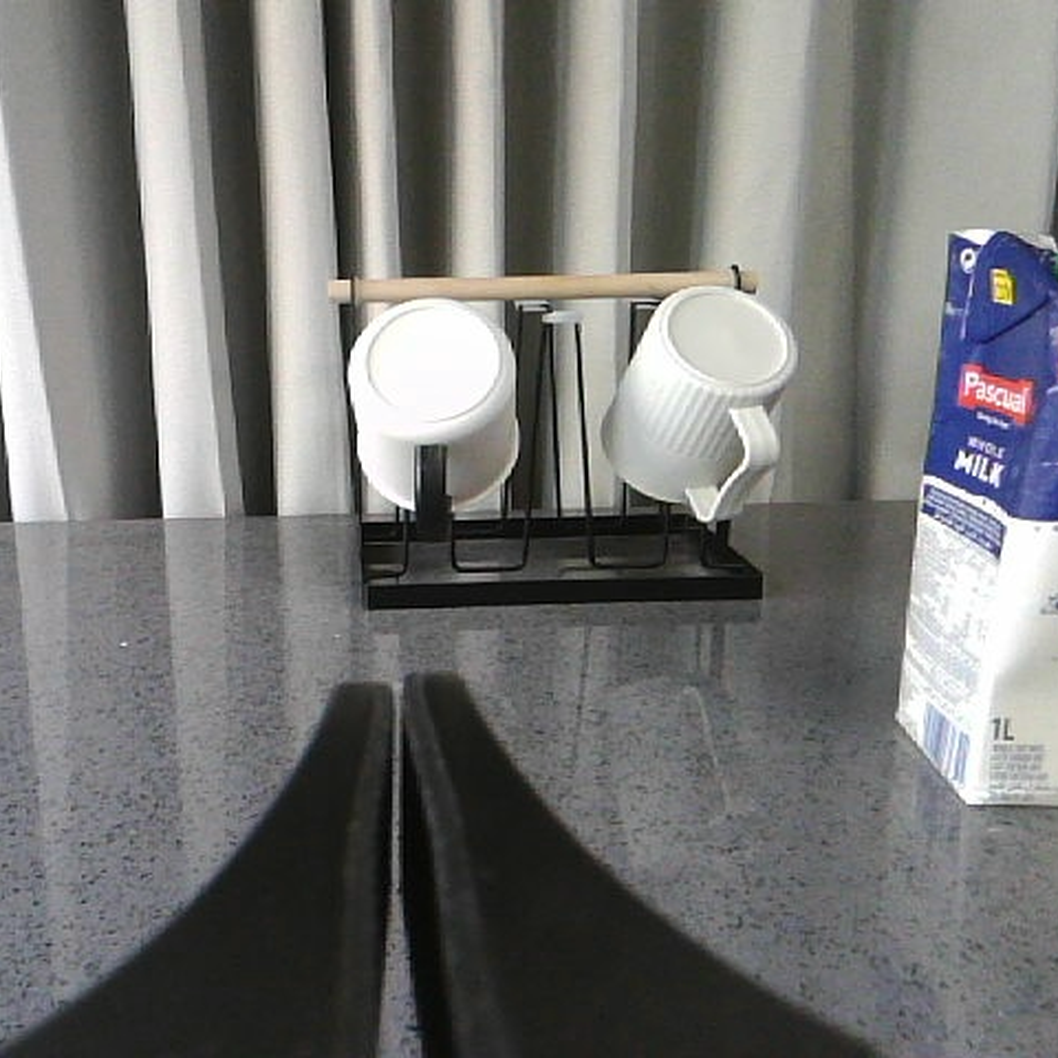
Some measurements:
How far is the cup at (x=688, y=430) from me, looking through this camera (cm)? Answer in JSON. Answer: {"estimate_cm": 56.1}
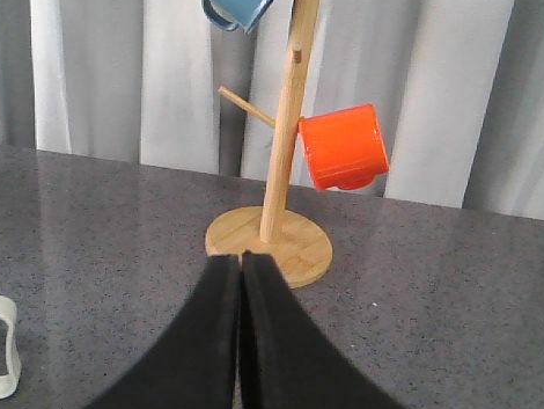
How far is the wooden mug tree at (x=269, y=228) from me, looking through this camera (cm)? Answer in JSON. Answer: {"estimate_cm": 57.3}
